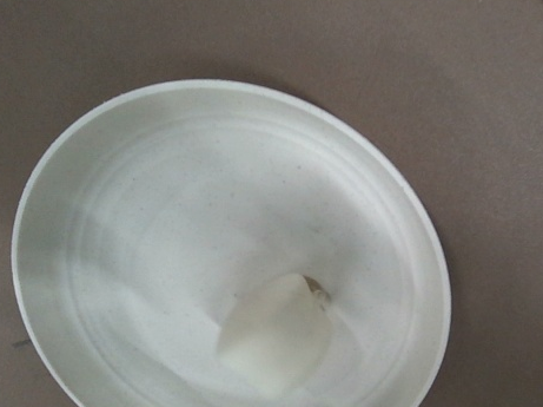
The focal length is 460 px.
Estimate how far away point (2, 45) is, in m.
0.191
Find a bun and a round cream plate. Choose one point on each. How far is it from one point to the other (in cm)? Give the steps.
Bun: at (278, 334), depth ≈ 21.1 cm
Round cream plate: at (42, 218), depth ≈ 19.8 cm
Difference across the image ≈ 11.5 cm
Depth difference = 21.1 - 19.8 = 1.3 cm
Distance = √(difference across the image² + depth difference²) = √(11.5² + 1.3²) = 11.6 cm
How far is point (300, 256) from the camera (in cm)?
21.5
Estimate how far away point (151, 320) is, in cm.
23.6
